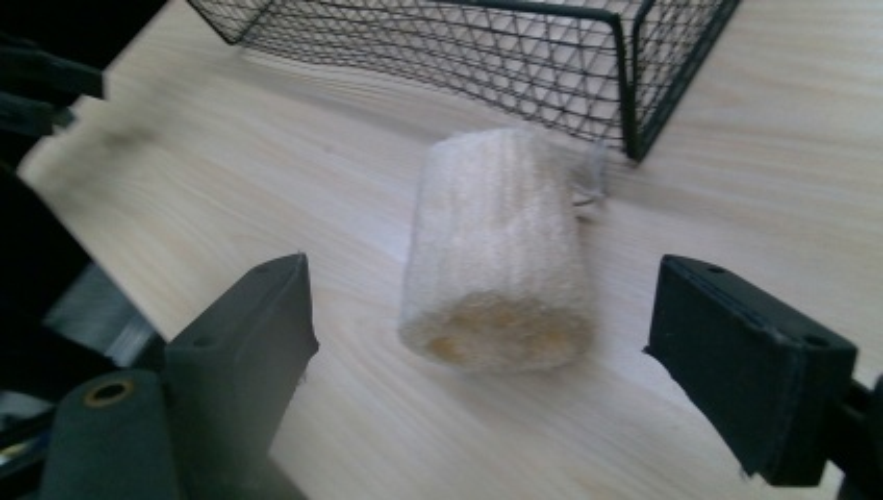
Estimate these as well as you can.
which direction in depth does the basket at (500,53) travel to get to the roll: farther from the camera or closer to it?
Closer.

Would you say the roll is narrower than 13 cm?
Yes.

Toward the basket at (500,53) in the image: is the roll moved up or down?
Up.

